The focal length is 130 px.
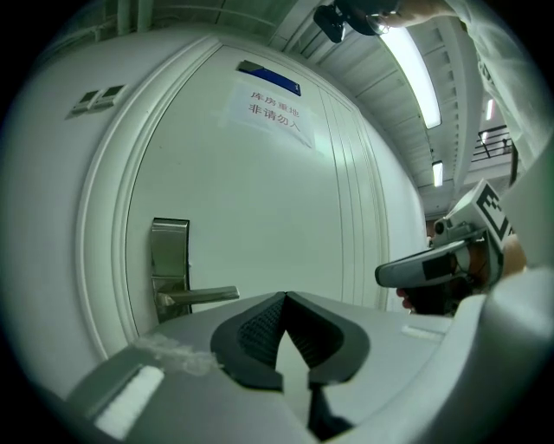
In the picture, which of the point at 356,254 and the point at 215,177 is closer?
the point at 215,177

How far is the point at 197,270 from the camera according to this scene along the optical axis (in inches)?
8.52

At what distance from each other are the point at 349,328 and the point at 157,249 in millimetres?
280

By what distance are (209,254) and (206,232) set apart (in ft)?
0.14

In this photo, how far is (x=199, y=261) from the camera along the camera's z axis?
22.0 centimetres

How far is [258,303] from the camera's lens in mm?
81

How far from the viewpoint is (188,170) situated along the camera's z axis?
226 mm

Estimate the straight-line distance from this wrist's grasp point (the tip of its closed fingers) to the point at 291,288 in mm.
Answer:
226

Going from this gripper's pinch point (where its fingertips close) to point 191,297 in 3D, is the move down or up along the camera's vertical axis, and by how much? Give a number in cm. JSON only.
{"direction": "down", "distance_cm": 6.0}

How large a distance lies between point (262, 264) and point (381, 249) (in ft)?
2.04

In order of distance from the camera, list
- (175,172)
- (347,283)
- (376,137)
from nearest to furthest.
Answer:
(175,172), (347,283), (376,137)

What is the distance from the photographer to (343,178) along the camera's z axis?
0.47 meters

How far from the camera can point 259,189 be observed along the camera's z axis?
0.30 meters

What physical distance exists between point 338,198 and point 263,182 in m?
0.28

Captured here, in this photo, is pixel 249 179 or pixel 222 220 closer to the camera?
pixel 222 220

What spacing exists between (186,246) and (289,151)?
0.36 m

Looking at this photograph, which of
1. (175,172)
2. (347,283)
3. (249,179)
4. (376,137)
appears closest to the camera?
(175,172)

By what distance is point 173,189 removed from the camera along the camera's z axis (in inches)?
8.26

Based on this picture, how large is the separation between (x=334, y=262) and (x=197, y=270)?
1.230ft

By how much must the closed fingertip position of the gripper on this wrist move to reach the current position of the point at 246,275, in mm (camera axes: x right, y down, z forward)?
(-77, 57, 151)

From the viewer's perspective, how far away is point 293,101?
40.6 cm

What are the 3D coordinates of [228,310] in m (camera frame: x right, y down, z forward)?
(-0.031, 0.053, 0.068)

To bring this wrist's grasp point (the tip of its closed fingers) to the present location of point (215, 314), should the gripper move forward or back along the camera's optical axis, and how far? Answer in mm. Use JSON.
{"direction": "back", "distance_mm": 48}

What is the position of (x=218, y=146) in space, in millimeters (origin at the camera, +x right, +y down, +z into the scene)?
(-140, -179, 262)

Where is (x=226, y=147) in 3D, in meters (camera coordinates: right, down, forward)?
(-0.123, -0.178, 0.270)

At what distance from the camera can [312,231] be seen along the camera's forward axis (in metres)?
0.36

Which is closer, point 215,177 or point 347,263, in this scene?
point 215,177
